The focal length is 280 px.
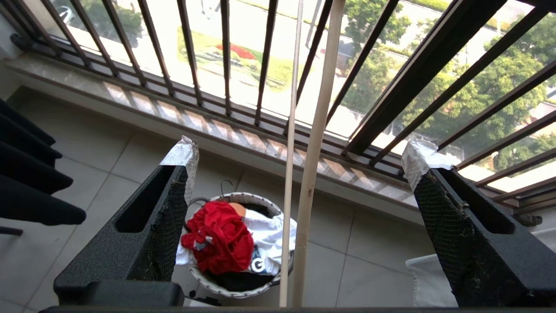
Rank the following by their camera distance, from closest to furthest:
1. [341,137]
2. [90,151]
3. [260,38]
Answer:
1. [260,38]
2. [341,137]
3. [90,151]

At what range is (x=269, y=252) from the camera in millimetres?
959

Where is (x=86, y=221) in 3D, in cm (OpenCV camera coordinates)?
(-87.2, 28.6, 125.6)

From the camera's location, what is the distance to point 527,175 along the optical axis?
3.325 ft

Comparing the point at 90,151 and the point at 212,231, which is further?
the point at 90,151

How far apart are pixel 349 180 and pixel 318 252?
38.6cm

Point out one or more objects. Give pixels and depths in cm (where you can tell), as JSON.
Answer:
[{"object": "red short-sleeved T-shirt", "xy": [220, 237], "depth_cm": 85.5}, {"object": "thin cream-white wire-like hanger", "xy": [311, 173]}, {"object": "small round laundry basket", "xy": [243, 287], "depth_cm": 94.7}]

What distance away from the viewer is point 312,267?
4.247 feet

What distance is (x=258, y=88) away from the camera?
1.03 metres

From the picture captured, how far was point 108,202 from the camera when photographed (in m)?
1.30

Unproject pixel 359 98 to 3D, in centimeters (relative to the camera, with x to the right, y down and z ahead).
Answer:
(26.1, -19.4, 94.2)

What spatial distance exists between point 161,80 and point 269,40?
620 mm

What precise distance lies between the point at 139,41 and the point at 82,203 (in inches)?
31.33

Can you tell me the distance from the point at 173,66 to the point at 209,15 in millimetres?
355

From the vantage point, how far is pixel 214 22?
0.81 meters

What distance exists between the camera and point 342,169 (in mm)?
1206

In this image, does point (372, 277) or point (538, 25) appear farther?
point (372, 277)

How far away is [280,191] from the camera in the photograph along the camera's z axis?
4.647 ft
